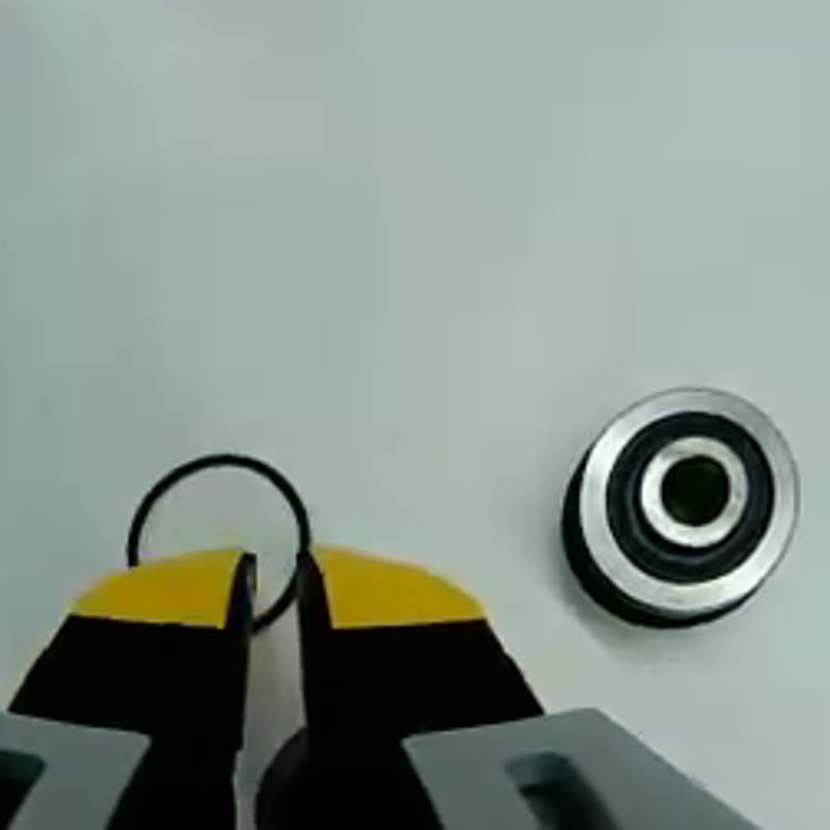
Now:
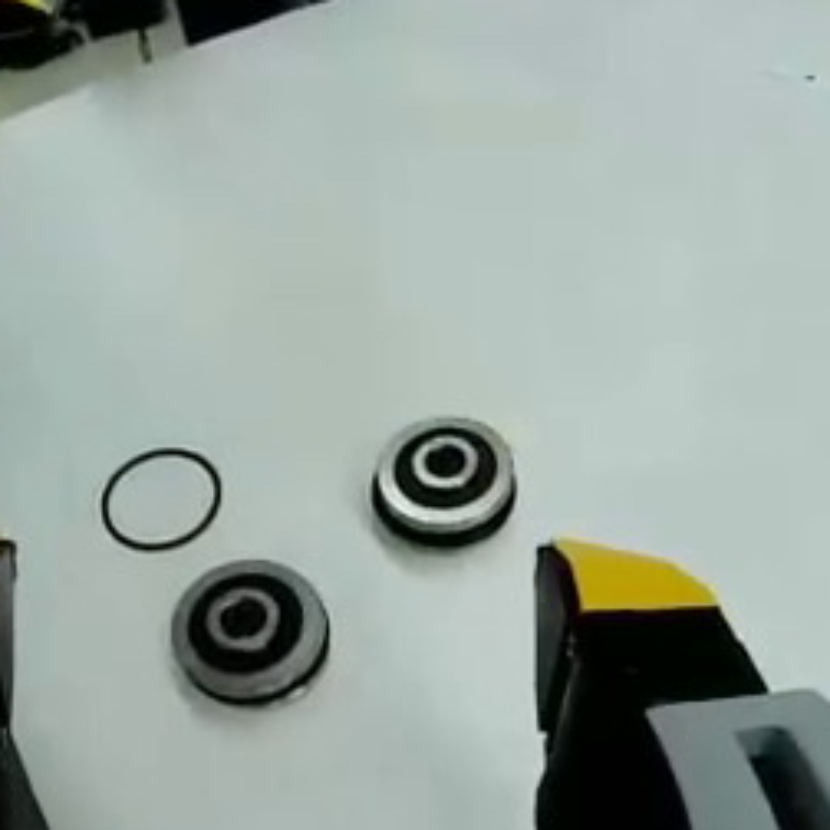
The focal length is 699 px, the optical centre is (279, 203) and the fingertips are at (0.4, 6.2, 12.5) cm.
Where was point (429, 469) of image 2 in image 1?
[669, 507]
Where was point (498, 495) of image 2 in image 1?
[776, 542]
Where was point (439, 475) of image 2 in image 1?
[687, 522]
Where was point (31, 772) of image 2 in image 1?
out of view
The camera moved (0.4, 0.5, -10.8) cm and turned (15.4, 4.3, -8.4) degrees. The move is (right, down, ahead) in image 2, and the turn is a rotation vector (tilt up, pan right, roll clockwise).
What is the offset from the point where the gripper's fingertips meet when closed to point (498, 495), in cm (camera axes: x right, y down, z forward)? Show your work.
Same point in image 1: (776, 542)
Lens distortion: too large to triangulate
Depth by eye ≈ 17.6 cm
Right of the camera ≈ 6.1 cm
Down from the camera ≈ 8.1 cm
From the fingertips = (right, down, depth) − fingertips = (6.1, 8.1, 17.6) − (0.4, 6.2, 12.5) = (5.7, 1.9, 5.1) cm
Between the fingers? no
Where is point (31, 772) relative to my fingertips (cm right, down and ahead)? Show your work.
Same point in image 1: out of view, so can't triangulate
Depth by eye ≈ 13.9 cm
Right of the camera ≈ -7.0 cm
Down from the camera ≈ 16.0 cm
From the fingertips = (right, down, depth) − fingertips = (-7.0, 16.0, 13.9) − (0.4, 6.2, 12.5) = (-7.4, 9.8, 1.4) cm
Between the fingers? no
